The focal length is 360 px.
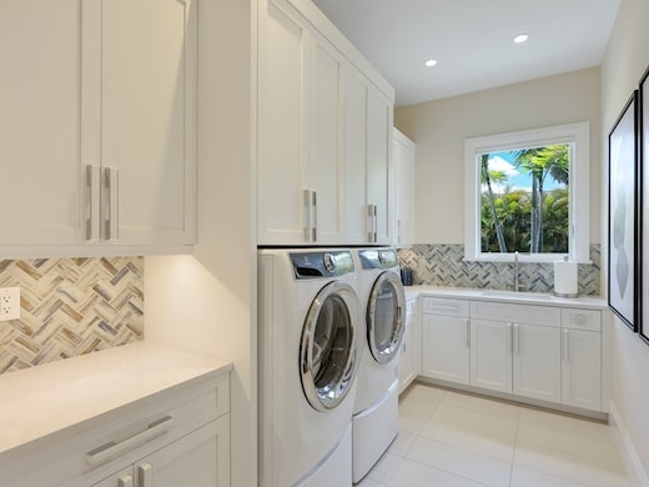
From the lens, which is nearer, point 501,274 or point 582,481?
point 582,481

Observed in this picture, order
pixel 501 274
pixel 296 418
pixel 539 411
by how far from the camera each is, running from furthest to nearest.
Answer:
pixel 501 274 > pixel 539 411 > pixel 296 418

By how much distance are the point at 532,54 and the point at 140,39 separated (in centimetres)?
293

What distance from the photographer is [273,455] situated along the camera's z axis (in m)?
1.40

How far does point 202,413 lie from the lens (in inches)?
51.8

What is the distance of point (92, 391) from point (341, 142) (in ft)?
5.15

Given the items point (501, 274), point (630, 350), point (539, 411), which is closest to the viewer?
point (630, 350)

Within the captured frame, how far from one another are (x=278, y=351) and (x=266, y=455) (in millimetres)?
419

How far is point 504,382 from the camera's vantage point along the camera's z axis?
9.70 feet

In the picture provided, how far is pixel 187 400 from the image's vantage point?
127 centimetres

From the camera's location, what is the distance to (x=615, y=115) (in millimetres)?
2320

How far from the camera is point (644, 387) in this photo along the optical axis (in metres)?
1.70

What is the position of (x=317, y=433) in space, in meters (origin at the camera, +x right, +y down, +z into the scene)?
(-0.03, 0.84, 1.56)

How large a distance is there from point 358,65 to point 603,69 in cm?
223

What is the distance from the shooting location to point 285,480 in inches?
55.6

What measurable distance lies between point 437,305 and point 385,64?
218cm

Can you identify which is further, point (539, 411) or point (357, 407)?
point (539, 411)

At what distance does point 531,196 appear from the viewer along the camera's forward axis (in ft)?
11.2

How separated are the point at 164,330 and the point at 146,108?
38.6 inches

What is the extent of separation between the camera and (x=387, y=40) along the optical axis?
2677 millimetres

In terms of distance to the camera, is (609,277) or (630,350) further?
(609,277)

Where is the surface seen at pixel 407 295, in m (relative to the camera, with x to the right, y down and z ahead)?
(0.74, 0.46, 3.16)

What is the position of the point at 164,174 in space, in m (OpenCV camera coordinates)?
(-0.63, -0.27, 1.41)
